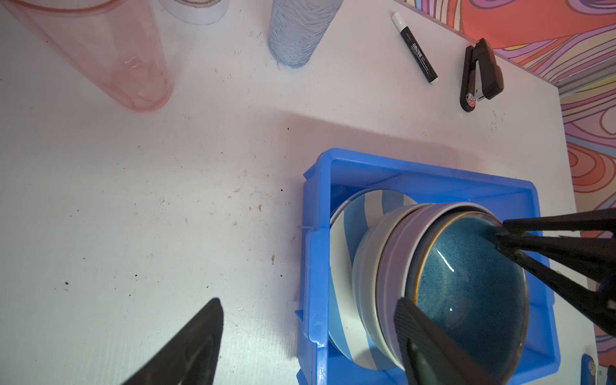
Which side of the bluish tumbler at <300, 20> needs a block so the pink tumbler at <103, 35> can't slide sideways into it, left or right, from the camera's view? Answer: Left
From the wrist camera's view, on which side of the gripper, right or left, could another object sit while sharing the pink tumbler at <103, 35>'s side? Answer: Left
